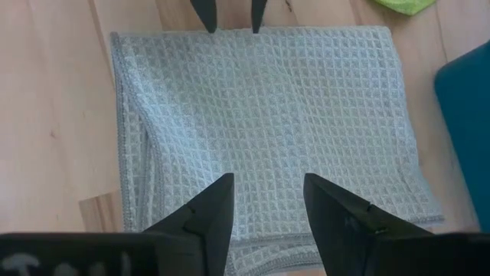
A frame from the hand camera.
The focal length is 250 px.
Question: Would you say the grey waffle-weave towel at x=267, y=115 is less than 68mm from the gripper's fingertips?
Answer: nope

